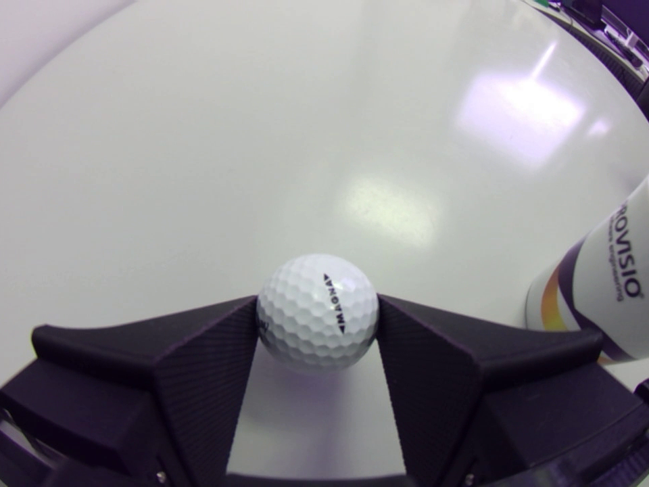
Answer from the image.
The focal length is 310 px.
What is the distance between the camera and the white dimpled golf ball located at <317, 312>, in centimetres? 10.8
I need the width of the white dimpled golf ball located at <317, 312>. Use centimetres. 4.9
